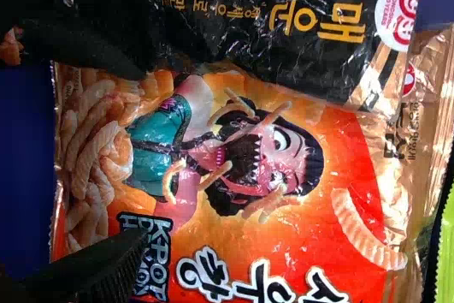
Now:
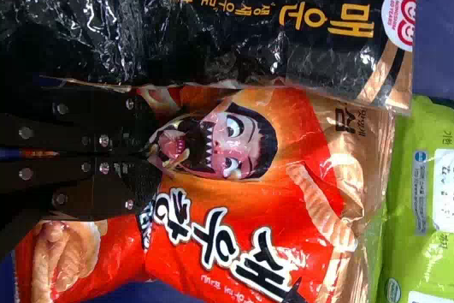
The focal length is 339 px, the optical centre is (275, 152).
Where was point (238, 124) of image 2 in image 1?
moved
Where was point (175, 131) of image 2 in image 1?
moved
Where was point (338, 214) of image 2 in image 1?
moved
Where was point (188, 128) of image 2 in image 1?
moved
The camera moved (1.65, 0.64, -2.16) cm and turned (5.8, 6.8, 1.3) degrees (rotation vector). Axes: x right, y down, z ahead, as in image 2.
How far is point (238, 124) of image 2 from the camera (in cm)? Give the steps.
In image 1: it moved, so can't triangulate
Depth ≈ 13.8 cm
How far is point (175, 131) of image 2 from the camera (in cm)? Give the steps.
In image 1: it moved, so can't triangulate
Depth ≈ 14.3 cm
